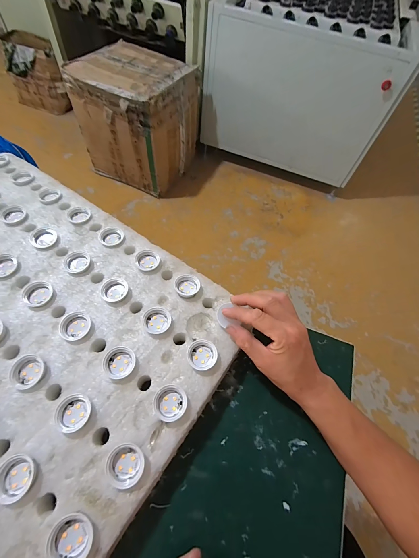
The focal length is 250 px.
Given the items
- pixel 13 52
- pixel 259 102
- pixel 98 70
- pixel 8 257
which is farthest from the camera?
pixel 13 52

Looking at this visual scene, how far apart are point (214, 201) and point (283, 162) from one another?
0.580 m

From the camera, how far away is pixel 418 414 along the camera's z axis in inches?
41.44

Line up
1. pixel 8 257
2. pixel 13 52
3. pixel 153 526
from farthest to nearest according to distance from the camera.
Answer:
pixel 13 52
pixel 8 257
pixel 153 526

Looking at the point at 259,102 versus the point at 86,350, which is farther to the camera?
the point at 259,102

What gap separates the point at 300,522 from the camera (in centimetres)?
25.7

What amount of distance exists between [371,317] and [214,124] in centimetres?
150.8

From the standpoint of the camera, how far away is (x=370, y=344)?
120.1cm

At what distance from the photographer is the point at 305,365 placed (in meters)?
0.277

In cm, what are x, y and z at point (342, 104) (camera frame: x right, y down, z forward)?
(73.3, -96.2, 140.0)

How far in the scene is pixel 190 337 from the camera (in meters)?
0.311

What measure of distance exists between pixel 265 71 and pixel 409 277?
1.448 m

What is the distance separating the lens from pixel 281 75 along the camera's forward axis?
1.448 metres

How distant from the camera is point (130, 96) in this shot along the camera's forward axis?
115.7 centimetres

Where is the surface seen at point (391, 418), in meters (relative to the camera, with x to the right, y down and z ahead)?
(0.747, 0.571, 1.044)

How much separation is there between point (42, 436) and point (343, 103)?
1.836 meters

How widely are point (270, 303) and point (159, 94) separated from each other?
127.6 cm

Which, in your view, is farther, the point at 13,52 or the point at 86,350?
the point at 13,52

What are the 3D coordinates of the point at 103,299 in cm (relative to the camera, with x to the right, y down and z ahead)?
(-13.5, 2.6, 32.5)

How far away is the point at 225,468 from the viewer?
276 mm

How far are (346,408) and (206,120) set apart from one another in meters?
1.859

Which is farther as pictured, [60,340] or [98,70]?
[98,70]

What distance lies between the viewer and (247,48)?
1387 mm
